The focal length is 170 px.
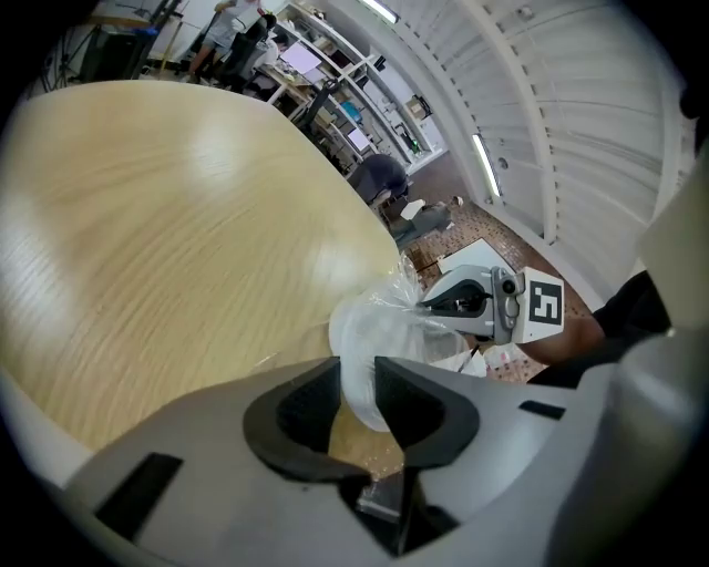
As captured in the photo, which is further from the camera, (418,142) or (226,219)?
(418,142)

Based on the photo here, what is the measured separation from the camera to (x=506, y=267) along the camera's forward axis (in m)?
1.800

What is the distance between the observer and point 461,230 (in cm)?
333.1

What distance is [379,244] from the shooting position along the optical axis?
0.410m

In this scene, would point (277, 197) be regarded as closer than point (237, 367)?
No

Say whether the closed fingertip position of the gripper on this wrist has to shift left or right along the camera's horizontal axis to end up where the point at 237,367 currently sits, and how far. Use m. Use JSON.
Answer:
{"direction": "left", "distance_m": 0.070}

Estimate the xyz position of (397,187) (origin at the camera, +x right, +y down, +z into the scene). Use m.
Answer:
(0.470, -1.024, 1.749)

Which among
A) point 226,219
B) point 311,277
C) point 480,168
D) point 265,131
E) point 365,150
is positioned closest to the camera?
point 226,219

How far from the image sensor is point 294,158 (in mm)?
248

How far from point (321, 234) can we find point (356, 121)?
10.723ft

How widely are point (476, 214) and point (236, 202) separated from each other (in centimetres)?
454.6

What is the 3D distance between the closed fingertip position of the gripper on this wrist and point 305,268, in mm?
92

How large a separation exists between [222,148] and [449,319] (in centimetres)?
32.1

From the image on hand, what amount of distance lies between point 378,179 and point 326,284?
1.708 m

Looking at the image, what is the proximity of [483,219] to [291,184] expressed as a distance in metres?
4.247

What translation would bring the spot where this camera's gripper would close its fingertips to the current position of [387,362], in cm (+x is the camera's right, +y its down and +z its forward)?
(0.9, -0.6, -2.4)

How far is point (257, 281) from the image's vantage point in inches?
4.13

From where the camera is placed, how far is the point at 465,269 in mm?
193

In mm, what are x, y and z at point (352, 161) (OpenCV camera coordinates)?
(-53, -2067, 2626)

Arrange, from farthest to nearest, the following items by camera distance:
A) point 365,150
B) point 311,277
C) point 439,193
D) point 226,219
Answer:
point 439,193 → point 365,150 → point 311,277 → point 226,219

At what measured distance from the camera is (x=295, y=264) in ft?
0.470

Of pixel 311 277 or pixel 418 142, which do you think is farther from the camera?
pixel 418 142

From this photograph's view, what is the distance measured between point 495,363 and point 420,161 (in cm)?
322.1

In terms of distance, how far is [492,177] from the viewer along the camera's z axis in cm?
218.3

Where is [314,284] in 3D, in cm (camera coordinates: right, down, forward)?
(-3.8, 0.6, 15.1)

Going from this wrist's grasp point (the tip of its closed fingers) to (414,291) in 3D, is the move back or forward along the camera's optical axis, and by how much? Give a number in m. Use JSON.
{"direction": "forward", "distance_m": 0.092}

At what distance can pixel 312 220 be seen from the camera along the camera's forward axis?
0.203m
